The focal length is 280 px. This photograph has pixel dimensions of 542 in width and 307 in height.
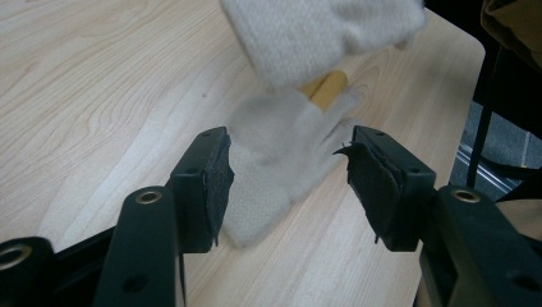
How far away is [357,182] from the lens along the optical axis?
0.344ft

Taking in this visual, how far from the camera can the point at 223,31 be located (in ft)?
0.95

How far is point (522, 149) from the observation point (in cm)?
116.9

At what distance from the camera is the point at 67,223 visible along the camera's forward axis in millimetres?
176

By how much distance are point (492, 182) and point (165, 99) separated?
125.4cm

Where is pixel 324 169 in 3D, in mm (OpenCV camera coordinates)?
(46, 14, 234)

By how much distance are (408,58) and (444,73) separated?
0.05m

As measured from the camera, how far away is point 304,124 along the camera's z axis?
0.825 feet

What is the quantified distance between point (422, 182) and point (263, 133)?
0.17 metres

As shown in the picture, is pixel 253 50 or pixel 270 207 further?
pixel 270 207

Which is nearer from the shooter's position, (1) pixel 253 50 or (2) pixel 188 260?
(1) pixel 253 50

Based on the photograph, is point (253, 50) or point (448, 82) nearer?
point (253, 50)

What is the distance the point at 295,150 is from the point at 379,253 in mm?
106

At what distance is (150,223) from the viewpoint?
6.4 cm

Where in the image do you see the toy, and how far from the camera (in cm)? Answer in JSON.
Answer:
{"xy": [275, 159], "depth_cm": 22.8}

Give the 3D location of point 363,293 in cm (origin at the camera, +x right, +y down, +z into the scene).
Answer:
(6.8, 10.2, 20.0)

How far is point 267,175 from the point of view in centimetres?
21.3

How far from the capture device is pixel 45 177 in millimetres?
185
